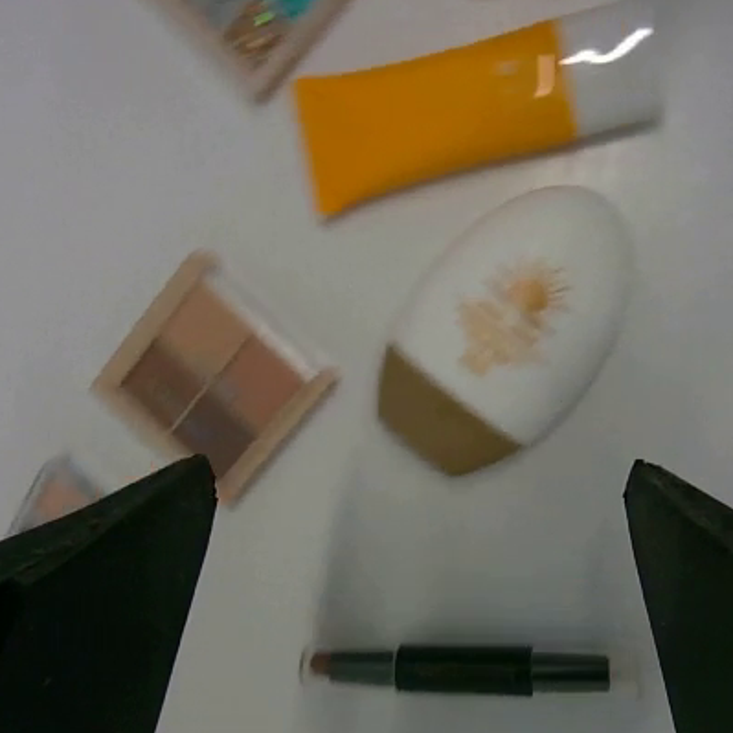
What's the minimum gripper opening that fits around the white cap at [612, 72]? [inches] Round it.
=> 1 in.
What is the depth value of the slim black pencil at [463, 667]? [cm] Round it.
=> 25 cm.
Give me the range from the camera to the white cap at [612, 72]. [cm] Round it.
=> 22 cm.
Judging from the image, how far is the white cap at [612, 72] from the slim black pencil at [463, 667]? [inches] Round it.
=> 8 in.
